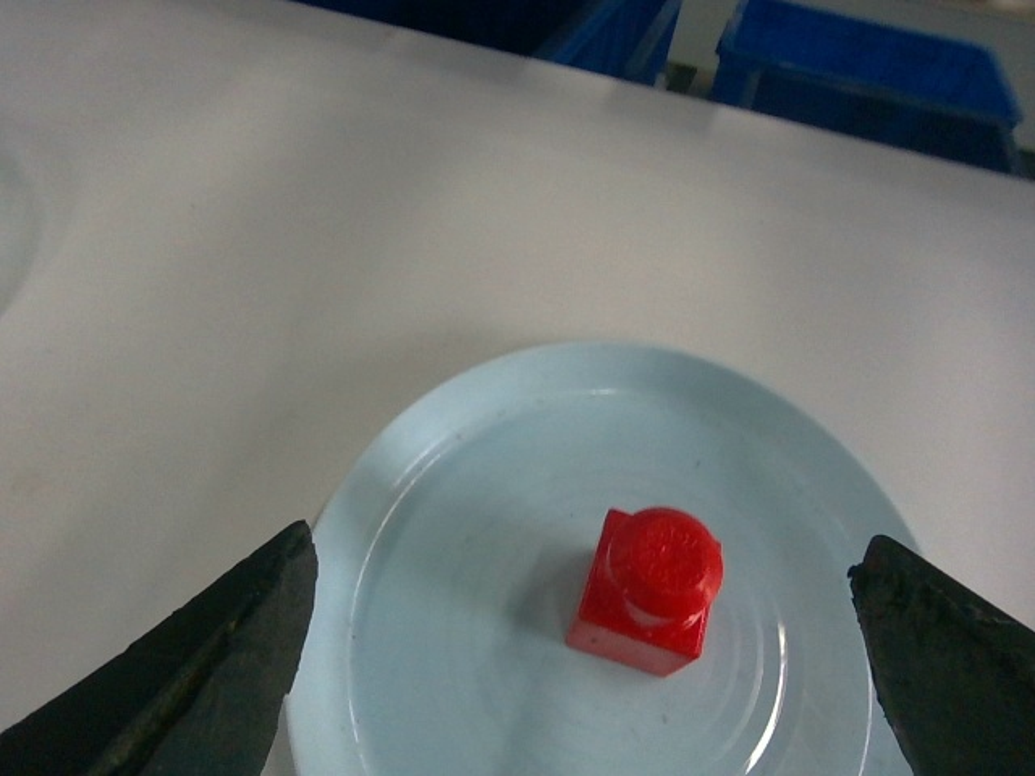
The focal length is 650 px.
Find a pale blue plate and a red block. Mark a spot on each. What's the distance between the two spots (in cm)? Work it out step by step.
Pale blue plate: pixel (469, 534), depth ≈ 21.0 cm
Red block: pixel (650, 586), depth ≈ 15.0 cm
Difference across the image ≈ 4.8 cm
Depth difference = 21.0 - 15.0 = 6.0 cm
Straight-line distance = sqrt(difference across the image^2 + depth difference^2) = sqrt(4.8^2 + 6.0^2) = 7.7 cm
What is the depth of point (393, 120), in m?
0.331
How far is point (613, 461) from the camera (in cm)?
22.6
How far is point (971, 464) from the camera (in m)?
0.236
